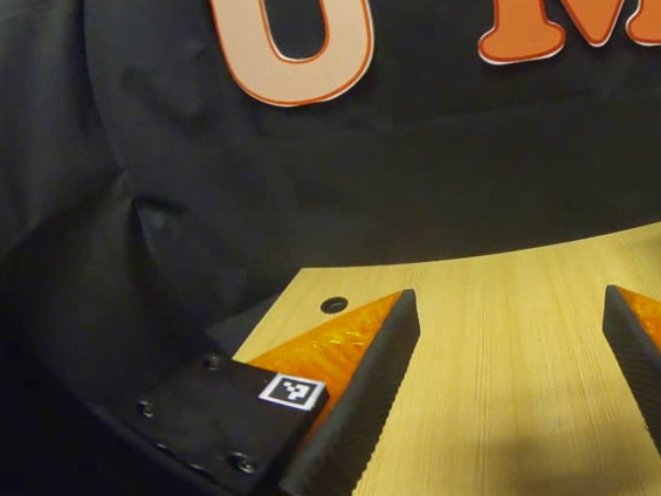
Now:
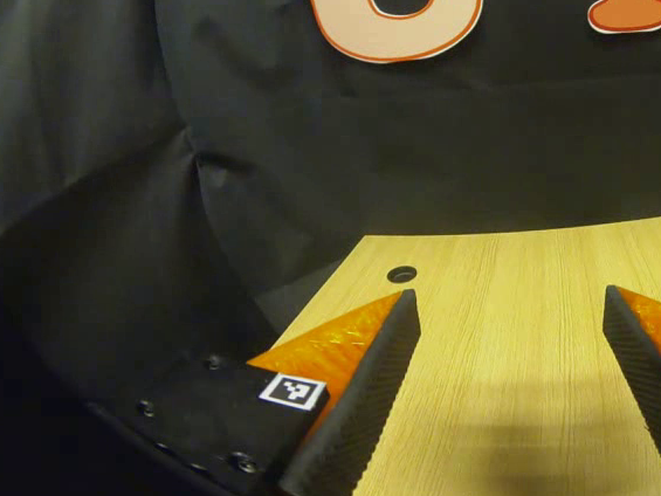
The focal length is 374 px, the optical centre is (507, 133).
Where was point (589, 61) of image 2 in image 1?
[487, 92]
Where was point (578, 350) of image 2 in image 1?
[495, 378]
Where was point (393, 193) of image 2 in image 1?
[317, 228]
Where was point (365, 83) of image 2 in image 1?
[278, 125]
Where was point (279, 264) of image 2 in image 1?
[223, 299]
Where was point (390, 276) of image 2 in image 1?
[323, 307]
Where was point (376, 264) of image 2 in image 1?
[311, 296]
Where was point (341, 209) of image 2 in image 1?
[271, 246]
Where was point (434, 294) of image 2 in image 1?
hidden
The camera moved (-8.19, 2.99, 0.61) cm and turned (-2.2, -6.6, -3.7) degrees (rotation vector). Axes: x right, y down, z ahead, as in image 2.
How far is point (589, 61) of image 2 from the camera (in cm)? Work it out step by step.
Match in image 1: (487, 92)
Lens distortion: too large to triangulate
Depth ≈ 49.9 cm
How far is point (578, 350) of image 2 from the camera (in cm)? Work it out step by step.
Match in image 1: (495, 378)
Lens distortion: too large to triangulate
Depth ≈ 38.9 cm
